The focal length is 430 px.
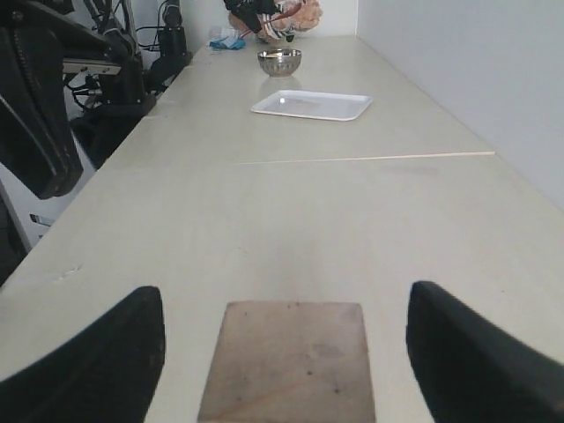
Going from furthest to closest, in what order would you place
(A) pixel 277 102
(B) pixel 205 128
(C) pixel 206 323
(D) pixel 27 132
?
(A) pixel 277 102, (B) pixel 205 128, (C) pixel 206 323, (D) pixel 27 132

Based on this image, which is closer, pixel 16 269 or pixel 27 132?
pixel 27 132

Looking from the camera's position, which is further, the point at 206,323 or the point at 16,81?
the point at 206,323

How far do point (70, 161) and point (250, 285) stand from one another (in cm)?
30.3

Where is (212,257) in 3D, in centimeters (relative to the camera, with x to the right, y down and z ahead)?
(-8.3, 7.7, 53.2)

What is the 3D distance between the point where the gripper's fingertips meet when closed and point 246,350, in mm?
16

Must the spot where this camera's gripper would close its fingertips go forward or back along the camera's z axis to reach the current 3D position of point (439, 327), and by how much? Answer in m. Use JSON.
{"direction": "back", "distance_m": 0.021}

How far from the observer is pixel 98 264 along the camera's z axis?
53.1 cm

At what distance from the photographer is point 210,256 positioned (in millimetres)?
536

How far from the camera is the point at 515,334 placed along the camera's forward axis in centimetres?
40.7

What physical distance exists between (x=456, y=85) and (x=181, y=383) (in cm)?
80.4

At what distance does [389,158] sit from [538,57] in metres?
0.262

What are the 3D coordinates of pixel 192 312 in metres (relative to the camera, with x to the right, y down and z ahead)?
(-0.091, 0.121, 0.450)

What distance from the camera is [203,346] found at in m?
0.409

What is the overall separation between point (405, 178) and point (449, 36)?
0.429m

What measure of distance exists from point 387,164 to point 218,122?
0.432m

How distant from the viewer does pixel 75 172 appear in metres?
0.215

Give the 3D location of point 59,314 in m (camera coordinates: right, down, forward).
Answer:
(-0.231, 0.124, 0.459)

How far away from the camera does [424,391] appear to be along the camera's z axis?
110mm

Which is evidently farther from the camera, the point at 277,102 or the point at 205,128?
the point at 277,102

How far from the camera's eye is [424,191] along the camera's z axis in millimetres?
654

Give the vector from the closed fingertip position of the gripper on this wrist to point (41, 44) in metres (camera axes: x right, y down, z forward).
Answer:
(-0.123, -0.111, 0.104)

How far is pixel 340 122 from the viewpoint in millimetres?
947

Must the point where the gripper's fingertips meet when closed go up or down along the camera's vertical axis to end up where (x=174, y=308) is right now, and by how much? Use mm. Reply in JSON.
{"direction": "down", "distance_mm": 85}

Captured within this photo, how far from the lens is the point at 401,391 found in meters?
0.360

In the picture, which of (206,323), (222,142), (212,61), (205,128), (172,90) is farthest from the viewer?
(212,61)

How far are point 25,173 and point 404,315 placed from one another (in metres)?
0.354
